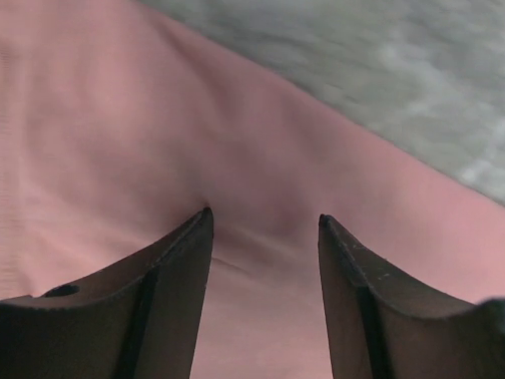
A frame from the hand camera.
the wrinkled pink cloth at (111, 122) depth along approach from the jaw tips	1.8 cm
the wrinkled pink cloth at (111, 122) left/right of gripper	left
